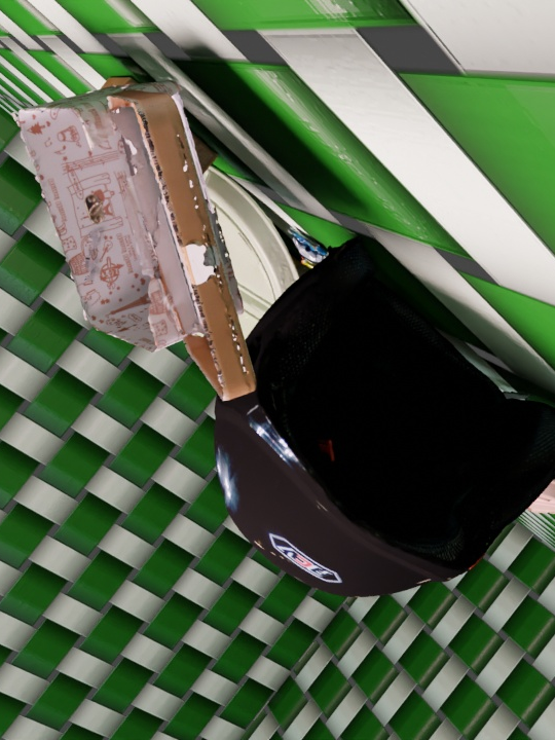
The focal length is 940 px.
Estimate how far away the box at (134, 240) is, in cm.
62.9
